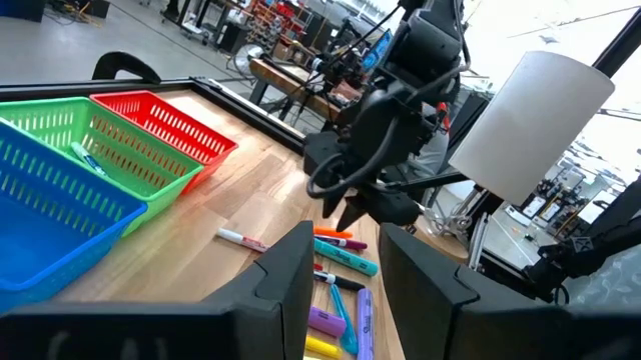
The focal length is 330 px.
<question>Judging by the photo, is the red basket located at x=136, y=105 left of the gripper fingertips or right of them?</question>
<answer>left</answer>
<question>Moving the teal marker located at x=328, y=250 toward the blue marker located at x=348, y=339: up or down, as seen in the picture?</question>
<answer>down</answer>
<question>Which horizontal direction does the red basket located at x=136, y=105 take toward the teal marker located at x=328, y=250 in this image, right or left?</question>
<answer>right</answer>
<question>So in this frame, is the gripper off to the right or the left of the blue basket located at x=67, y=213?</question>
<answer>right</answer>
<question>With respect to the blue basket located at x=67, y=213, where is the red basket located at x=136, y=105 in depth from the camera: closer or farther?</question>
<answer>farther</answer>
